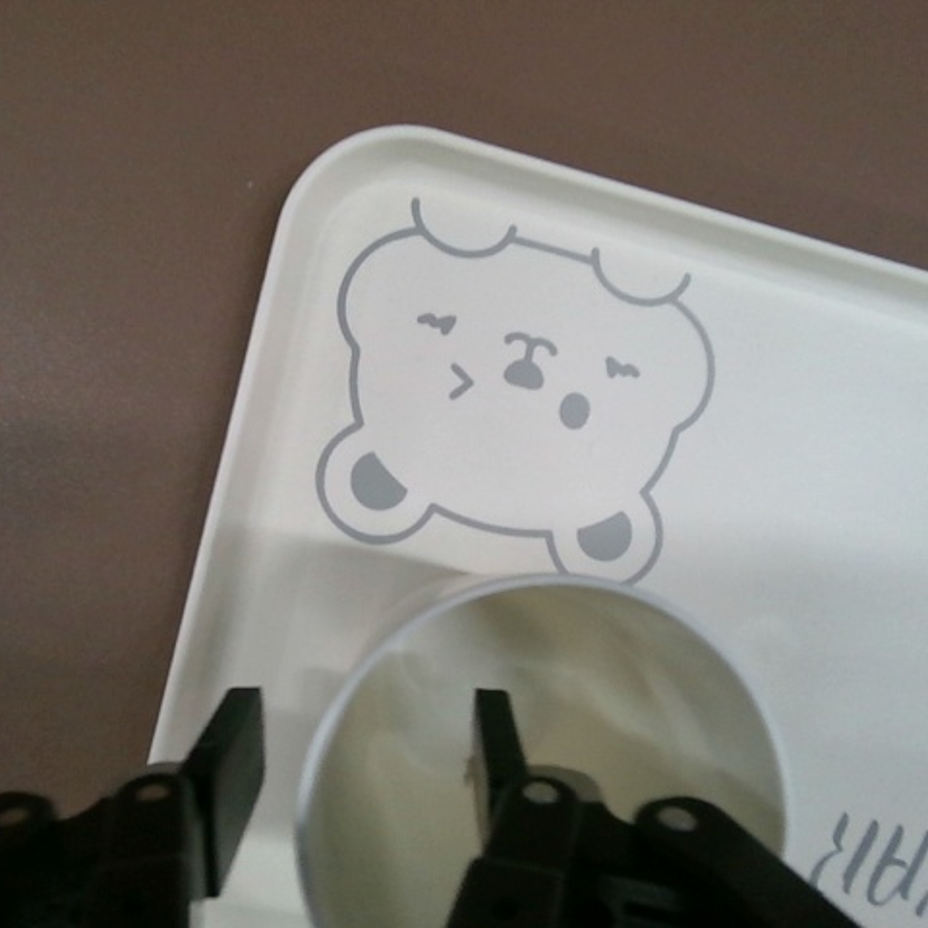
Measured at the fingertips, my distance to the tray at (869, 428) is 16.5 cm.
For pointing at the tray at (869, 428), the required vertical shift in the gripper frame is up.
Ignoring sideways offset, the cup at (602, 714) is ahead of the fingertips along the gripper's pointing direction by 2.5 cm.
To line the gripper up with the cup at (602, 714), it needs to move 5.8 cm to the right.
